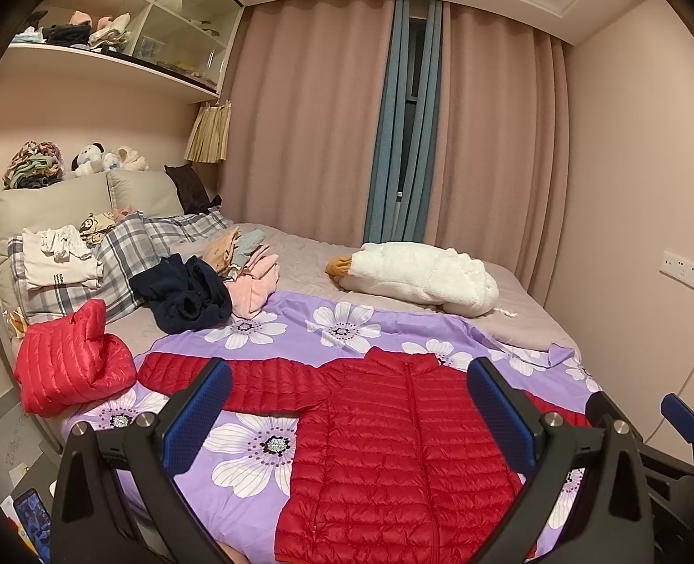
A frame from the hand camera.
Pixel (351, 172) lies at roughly 59 inches from the camera.
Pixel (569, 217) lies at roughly 51 inches from the camera.
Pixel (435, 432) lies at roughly 17 inches from the camera.
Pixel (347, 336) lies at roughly 32 inches from the camera.
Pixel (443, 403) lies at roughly 20 inches from the camera.
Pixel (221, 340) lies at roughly 27 inches from the camera.
